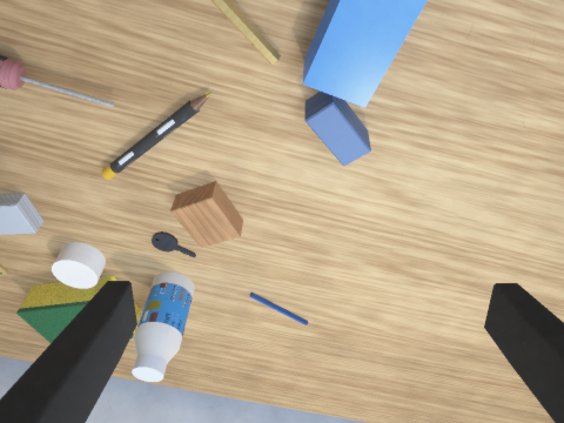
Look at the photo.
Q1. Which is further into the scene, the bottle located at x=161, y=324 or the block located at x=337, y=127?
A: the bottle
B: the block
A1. A

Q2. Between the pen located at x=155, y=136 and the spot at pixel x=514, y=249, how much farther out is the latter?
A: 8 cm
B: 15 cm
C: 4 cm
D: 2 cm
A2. A

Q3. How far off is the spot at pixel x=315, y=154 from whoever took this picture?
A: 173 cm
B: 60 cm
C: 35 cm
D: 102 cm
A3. C

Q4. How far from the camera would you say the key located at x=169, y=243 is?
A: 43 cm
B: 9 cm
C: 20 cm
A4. A

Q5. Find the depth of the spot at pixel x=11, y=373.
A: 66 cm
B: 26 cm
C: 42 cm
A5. A

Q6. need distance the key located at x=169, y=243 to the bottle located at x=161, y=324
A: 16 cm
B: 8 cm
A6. B

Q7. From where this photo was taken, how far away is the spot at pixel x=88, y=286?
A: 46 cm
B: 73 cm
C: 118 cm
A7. A

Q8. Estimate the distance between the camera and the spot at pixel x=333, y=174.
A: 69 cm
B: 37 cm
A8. B

